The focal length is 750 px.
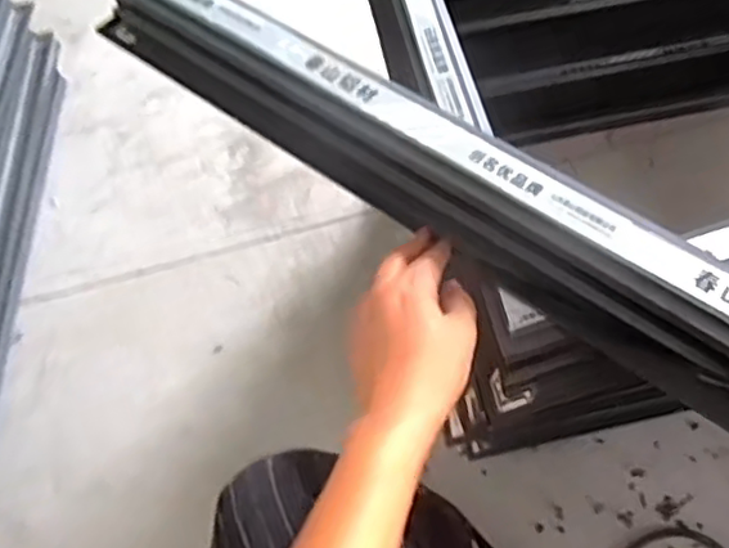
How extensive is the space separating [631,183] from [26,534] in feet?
2.947

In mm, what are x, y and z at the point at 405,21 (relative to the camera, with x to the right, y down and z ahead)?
(42, -244, 710)

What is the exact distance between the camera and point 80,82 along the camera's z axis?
1.464 metres

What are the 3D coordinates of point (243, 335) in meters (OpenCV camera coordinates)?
(-0.152, 0.076, 1.151)

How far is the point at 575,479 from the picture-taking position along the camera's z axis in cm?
92.6

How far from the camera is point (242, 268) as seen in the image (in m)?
1.207

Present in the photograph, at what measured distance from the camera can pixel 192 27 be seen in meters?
0.671

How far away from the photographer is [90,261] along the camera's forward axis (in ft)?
4.210

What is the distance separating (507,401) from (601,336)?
115mm

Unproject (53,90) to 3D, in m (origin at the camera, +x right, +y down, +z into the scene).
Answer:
(-0.510, -0.327, 1.430)

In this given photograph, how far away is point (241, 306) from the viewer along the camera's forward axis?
3.852 ft

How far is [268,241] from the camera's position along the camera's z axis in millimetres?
1217

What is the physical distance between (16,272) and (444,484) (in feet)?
2.334

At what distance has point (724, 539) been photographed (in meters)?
0.838

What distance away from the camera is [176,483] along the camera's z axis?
1073mm

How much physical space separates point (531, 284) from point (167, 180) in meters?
0.906

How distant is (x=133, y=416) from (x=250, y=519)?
683 mm
